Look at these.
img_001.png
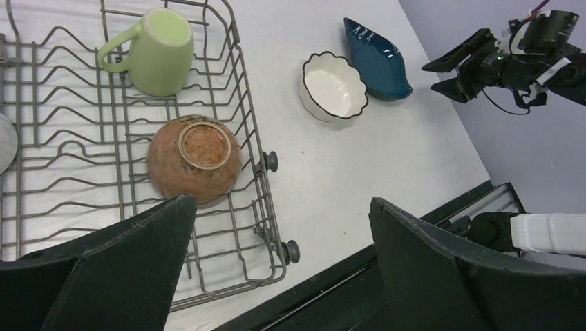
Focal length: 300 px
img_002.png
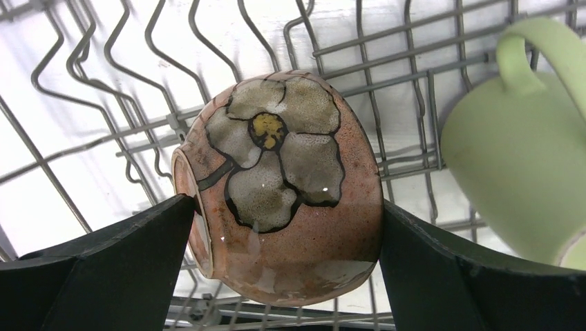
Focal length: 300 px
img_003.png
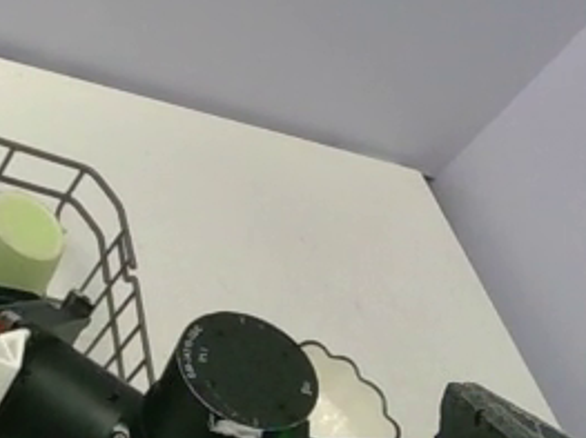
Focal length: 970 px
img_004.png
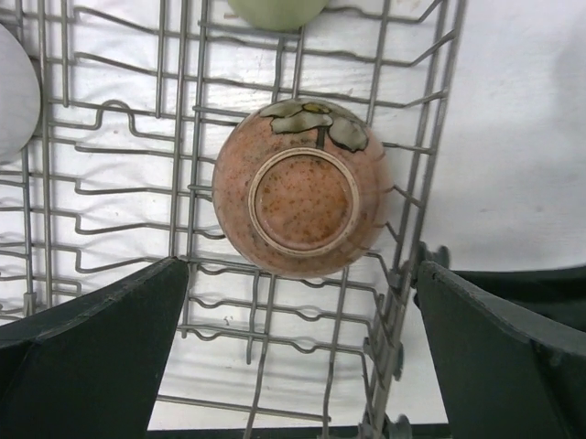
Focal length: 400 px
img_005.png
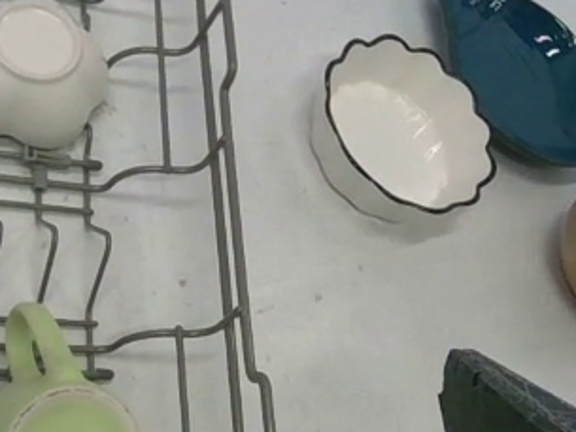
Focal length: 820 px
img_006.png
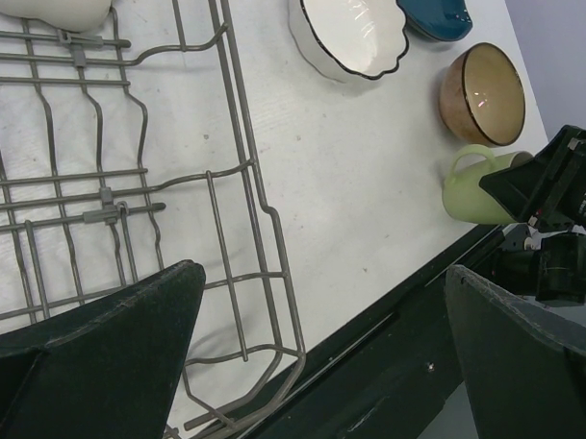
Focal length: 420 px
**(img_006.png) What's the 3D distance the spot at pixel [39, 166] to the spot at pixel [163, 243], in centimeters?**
9.9 cm

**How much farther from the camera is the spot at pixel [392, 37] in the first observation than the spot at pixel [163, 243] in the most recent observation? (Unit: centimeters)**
39.5 cm

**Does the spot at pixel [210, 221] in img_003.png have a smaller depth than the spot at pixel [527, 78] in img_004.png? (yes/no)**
No

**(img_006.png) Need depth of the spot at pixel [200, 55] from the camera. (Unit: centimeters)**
37.8 cm

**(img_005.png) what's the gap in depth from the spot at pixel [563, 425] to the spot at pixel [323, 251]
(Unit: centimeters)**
45.2 cm

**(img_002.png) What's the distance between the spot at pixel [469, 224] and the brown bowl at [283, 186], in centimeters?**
19.5 cm

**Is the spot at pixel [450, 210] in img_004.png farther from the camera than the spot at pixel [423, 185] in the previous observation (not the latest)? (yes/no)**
No

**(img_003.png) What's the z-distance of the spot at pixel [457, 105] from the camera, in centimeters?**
121.1 cm

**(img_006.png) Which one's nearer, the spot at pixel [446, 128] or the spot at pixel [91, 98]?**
The spot at pixel [91, 98]

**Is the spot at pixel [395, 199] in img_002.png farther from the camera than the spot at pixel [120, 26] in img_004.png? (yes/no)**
No

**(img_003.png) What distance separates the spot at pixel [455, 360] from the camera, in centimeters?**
101.2 cm

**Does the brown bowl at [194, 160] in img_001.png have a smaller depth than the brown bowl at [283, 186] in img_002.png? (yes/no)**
No

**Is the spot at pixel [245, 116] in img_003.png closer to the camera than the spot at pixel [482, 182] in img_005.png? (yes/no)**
No

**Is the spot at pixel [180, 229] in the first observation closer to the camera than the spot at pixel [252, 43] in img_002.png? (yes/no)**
Yes

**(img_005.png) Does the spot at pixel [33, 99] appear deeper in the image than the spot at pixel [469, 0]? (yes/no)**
No

